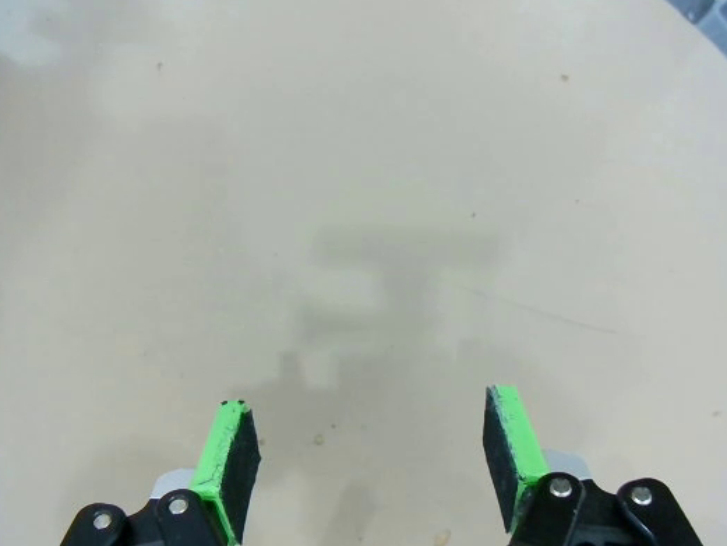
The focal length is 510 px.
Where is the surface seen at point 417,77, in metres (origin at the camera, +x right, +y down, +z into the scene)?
(0.025, -0.089, 0.218)

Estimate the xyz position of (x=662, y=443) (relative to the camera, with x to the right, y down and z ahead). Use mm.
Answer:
(150, 84, 212)

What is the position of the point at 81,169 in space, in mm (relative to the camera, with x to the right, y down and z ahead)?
(-137, -52, 216)

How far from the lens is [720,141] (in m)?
0.217

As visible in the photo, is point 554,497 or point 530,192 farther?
point 530,192

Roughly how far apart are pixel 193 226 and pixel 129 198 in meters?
0.036

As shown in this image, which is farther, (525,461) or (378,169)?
(378,169)

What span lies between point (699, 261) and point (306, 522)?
0.231 meters

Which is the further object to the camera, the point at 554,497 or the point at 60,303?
the point at 60,303

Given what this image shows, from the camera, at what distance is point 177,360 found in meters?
0.214

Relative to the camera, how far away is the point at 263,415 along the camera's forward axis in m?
0.213

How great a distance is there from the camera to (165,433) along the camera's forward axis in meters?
0.213

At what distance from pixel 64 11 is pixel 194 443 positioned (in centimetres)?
24.0

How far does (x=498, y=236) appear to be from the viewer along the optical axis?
0.216m

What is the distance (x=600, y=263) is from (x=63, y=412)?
0.269 meters

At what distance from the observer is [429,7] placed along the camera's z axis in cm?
21.9

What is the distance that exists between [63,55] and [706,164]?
13.47 inches

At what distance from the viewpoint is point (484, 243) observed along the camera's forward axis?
0.708 ft

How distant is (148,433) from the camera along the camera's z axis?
0.213 metres

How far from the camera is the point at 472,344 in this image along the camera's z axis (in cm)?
21.5

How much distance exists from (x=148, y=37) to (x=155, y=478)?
8.50 inches
